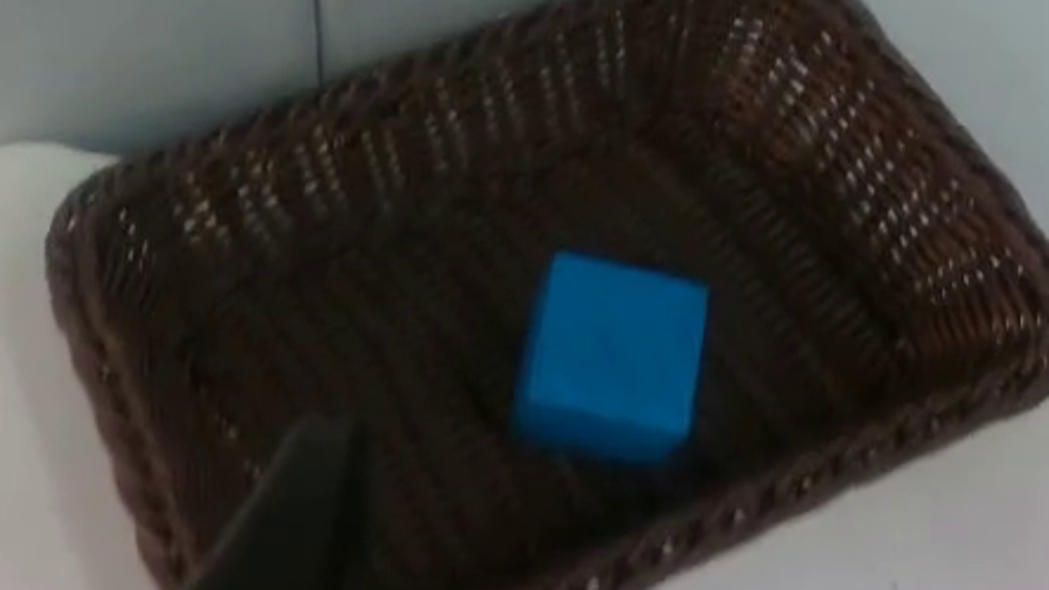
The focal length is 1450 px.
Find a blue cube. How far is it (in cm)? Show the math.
Location: (619, 330)
Opposite edges: (594, 454), (631, 269)
Span in the image = sqrt((631 - 594)^2 + (454 - 269)^2) = 189 px
Physical span: about 6.0 cm
Distance = focal length * physical span / span in the image = 1450 * 6.0 / 189 = 46.0 cm
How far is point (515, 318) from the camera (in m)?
0.504
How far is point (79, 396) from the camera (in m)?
0.501
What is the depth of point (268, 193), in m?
0.493
